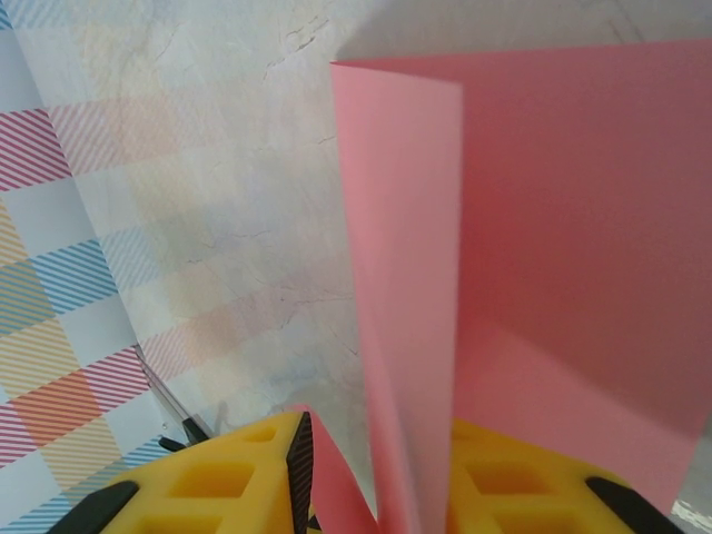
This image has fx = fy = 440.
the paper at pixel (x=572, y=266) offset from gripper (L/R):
4.1 cm right
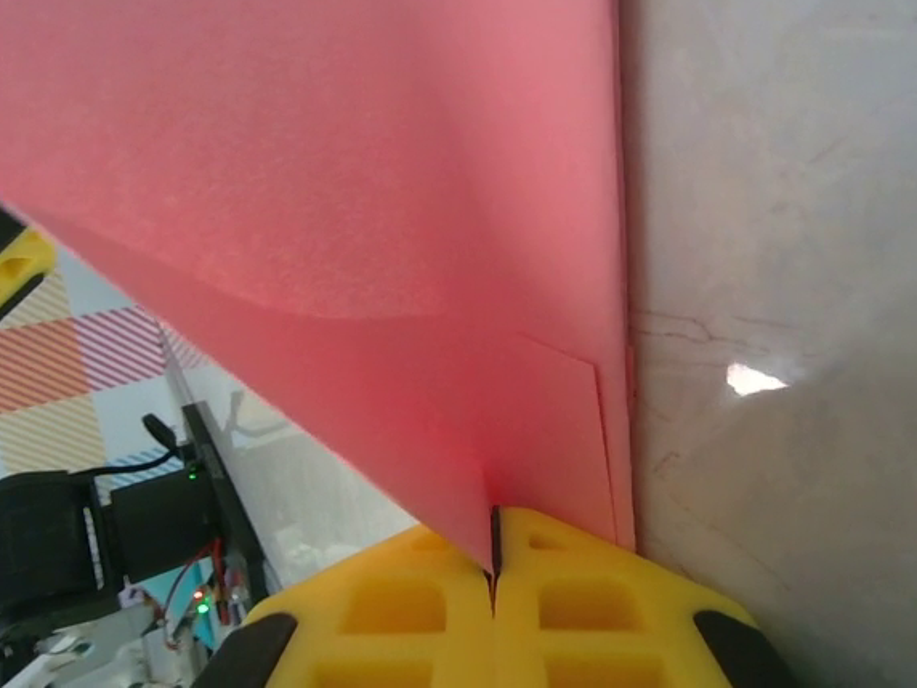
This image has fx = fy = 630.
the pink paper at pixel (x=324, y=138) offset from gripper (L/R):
1.8 cm left
